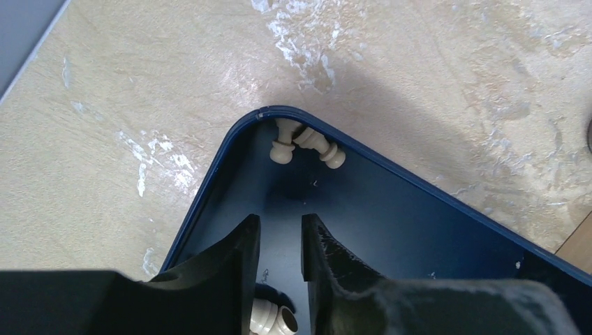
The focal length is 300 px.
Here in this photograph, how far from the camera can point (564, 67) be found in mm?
158

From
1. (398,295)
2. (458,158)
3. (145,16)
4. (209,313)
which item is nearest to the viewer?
(398,295)

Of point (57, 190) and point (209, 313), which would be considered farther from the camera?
point (57, 190)

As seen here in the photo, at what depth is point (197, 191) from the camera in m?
0.160

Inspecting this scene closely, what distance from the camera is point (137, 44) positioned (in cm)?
14.6

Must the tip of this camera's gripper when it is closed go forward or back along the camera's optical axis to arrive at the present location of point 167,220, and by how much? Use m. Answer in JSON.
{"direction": "forward", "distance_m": 0.018}

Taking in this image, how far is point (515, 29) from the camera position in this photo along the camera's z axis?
15.3 cm

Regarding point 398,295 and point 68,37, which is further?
point 68,37

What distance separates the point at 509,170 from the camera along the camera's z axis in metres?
0.169

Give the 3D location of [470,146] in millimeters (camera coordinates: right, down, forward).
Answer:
(94, -13, 165)

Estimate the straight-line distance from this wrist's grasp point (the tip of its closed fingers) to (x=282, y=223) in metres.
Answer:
0.020

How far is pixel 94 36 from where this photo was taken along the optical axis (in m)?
0.145

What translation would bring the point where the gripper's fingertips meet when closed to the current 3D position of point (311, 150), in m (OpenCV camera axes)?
(0.014, -0.035, 0.009)

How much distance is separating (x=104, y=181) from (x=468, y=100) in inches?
7.89

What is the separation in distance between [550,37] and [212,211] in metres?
0.200

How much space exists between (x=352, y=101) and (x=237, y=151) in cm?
6.6

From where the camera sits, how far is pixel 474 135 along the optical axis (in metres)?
0.164

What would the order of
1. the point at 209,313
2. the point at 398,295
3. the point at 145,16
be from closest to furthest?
the point at 398,295 → the point at 209,313 → the point at 145,16

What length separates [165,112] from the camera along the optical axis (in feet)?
0.504

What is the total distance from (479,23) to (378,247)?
0.426ft

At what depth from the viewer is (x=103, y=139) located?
6.12 inches

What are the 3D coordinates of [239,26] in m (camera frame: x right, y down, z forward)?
(-0.030, -0.071, 0.147)

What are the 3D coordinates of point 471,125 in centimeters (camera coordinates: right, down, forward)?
(9.3, -2.5, 16.3)

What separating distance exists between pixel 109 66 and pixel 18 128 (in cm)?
5.9

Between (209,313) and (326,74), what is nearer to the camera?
(209,313)

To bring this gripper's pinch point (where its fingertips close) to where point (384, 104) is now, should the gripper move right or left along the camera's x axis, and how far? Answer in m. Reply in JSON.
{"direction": "right", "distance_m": 0.052}

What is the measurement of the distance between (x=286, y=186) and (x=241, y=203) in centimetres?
2.6
